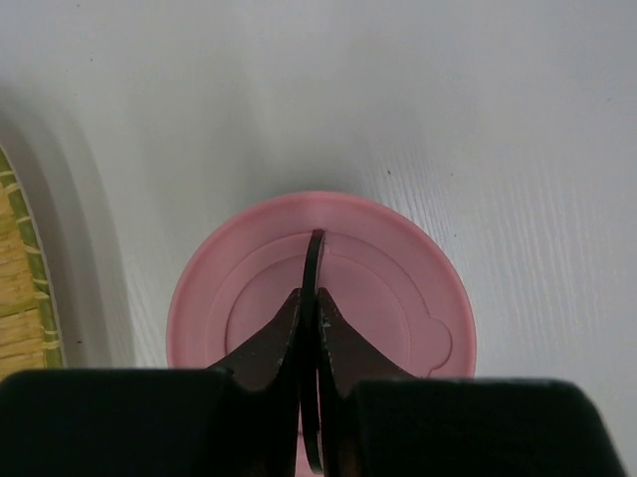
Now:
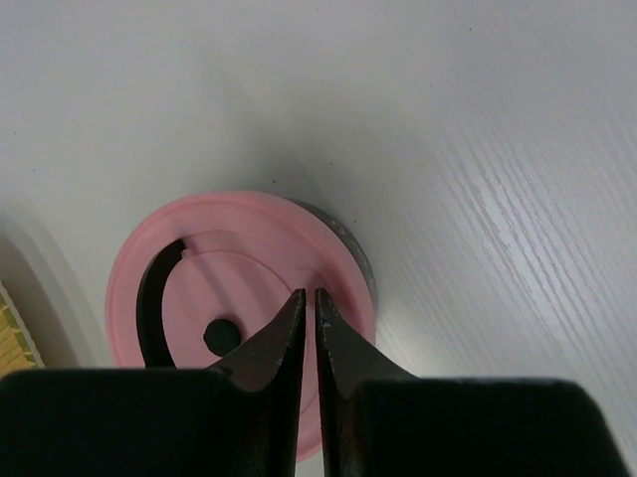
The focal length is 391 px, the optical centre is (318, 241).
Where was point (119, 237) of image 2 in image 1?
[187, 174]
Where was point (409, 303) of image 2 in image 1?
[480, 324]
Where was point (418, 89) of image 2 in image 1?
[551, 136]
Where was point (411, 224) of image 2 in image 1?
[506, 253]
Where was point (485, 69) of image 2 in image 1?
[610, 139]
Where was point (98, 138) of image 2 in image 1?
[196, 55]
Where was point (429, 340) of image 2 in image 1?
[487, 361]
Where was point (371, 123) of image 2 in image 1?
[501, 151]
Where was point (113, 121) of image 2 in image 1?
[224, 44]
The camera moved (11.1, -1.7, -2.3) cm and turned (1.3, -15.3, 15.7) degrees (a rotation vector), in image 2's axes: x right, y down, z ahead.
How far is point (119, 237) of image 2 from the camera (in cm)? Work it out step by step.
Match in image 1: (187, 174)
Lens distortion: small
With the camera's turn undone = (187, 174) rotated by (-1.3, 15.3, -15.7) degrees = (284, 208)
Shift in x = 284 - 119 = 165 px
Pixels from centre = 284 - 318 = -34 px
Depth = (focal length * move right - pixels from centre * move ahead) / shift = (391 * 11.1 - (-34) * (-2.3)) / 165 = (4340.1 - 78.2) / 165 = 4261.9 / 165 = 25.8 cm
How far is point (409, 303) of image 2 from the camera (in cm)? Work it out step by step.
Match in image 1: (480, 324)
Lens distortion: small
With the camera's turn undone = (480, 324) rotated by (-1.3, 15.3, -15.7) degrees = (644, 277)
Shift in x = 644 - 409 = 235 px
Pixels from centre = 644 - 318 = 326 px
Depth = (focal length * move right - pixels from centre * move ahead) / shift = (391 * 11.1 - 326 * (-2.3)) / 235 = (4340.1 - (-749.8)) / 235 = 5089.9 / 235 = 21.7 cm
